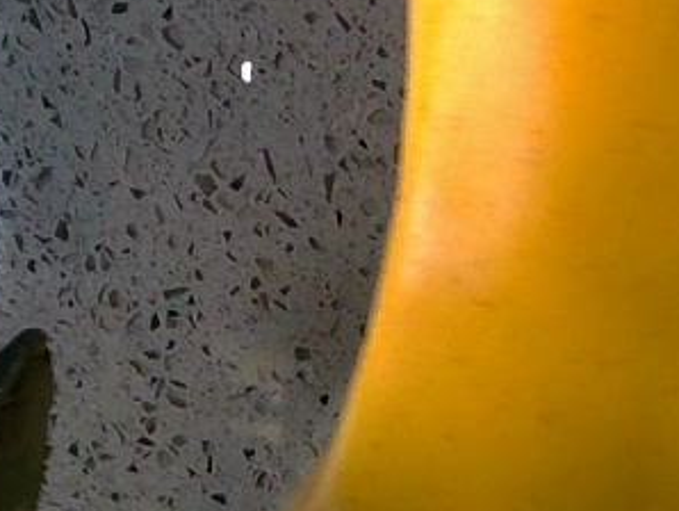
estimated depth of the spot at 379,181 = 106mm
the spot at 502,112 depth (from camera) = 65mm
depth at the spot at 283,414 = 118mm
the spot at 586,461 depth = 70mm
